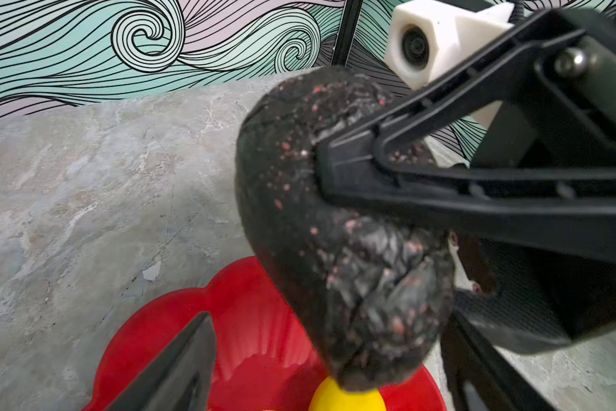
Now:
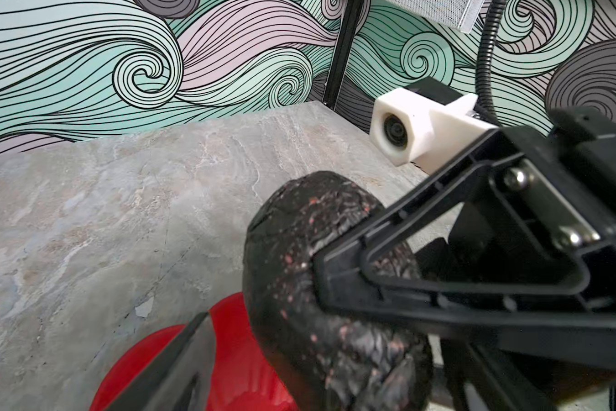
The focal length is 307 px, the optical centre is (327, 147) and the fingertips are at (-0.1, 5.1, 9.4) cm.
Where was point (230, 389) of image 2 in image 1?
[239, 349]
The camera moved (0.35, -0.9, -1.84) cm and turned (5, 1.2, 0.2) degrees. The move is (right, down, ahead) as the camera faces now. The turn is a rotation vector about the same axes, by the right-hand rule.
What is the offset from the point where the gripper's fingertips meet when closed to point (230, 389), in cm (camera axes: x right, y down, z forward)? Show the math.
In image 1: (239, 349)
Lens distortion: small
Without the rotation = (239, 349) rotated by (-5, -1.2, -0.2) degrees = (227, 392)
Disparity in x = 227 − 230 = -3 px, too small to triangulate
Estimated depth ≈ 26.7 cm
Right of the camera ≈ -8.5 cm
Down from the camera ≈ 19.7 cm
From the fingertips = (right, down, depth) − fingertips = (-8.5, 19.7, 26.7) − (-0.1, 5.1, 9.4) = (-8.4, 14.6, 17.3) cm
Between the fingers? no
